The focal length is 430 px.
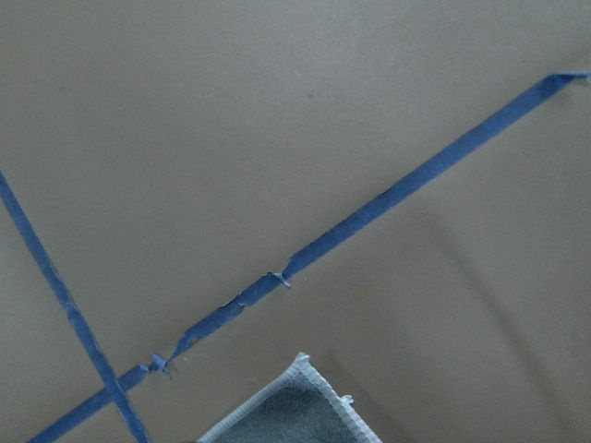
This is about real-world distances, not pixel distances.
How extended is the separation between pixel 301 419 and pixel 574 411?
14.0 cm

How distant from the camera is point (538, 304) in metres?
0.218

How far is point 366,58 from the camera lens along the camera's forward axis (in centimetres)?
24.4

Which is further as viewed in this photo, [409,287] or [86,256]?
[86,256]

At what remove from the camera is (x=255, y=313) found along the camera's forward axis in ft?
0.820

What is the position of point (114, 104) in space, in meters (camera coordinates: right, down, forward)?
(-0.119, -0.075, 0.279)

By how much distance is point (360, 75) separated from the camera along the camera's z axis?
0.244m

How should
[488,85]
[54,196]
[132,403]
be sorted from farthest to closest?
[54,196], [132,403], [488,85]

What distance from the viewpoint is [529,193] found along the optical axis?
221 millimetres

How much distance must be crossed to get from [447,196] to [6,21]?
0.324m

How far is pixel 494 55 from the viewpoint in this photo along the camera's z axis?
22.9 centimetres

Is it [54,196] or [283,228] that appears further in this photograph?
[54,196]

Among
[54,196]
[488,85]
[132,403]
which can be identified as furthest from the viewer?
[54,196]

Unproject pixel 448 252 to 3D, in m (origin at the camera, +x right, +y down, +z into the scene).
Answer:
(0.081, 0.017, 0.229)

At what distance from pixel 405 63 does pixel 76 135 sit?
0.215 m

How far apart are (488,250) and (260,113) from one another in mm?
150

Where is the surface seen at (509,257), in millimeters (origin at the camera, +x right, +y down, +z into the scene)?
(111, 20, 222)

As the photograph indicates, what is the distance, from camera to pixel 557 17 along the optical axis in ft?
0.730

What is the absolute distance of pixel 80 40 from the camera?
11.30 inches

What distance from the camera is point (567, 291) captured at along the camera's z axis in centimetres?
21.5

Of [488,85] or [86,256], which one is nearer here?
[488,85]

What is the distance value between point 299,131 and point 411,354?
0.140m
